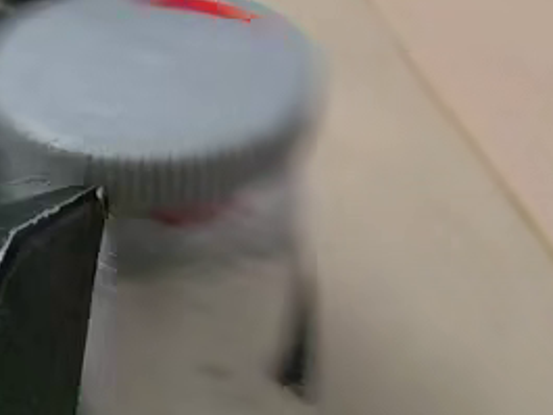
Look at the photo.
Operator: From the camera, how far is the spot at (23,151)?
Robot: 11.0 cm
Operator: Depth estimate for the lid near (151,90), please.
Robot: 11.6 cm
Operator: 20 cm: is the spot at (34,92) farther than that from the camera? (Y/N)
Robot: N
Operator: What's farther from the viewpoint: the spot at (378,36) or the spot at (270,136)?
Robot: The spot at (378,36)
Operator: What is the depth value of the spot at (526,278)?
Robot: 39.3 cm
